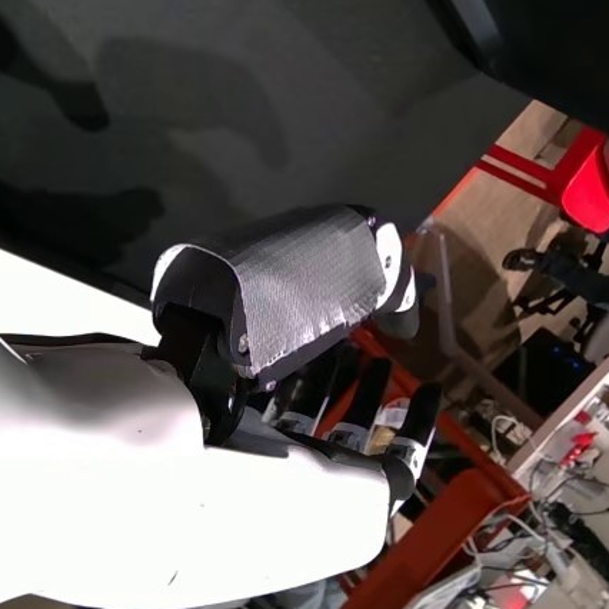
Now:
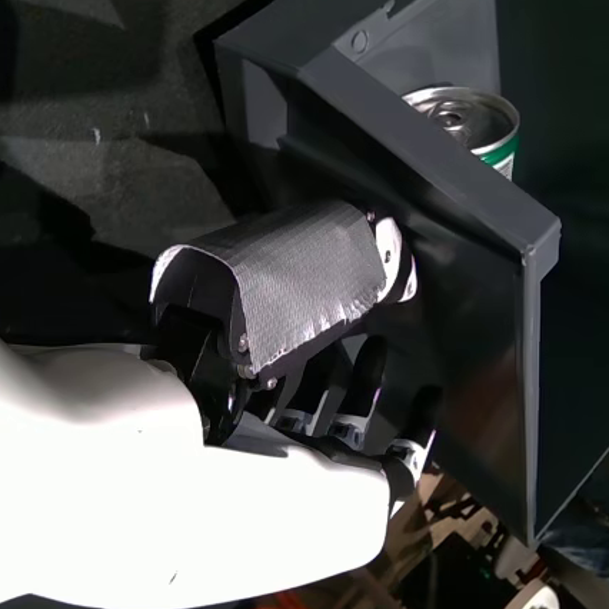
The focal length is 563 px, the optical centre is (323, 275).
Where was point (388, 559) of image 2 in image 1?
[479, 352]
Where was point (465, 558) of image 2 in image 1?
[553, 350]
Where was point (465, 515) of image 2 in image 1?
[553, 310]
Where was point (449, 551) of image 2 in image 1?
[538, 344]
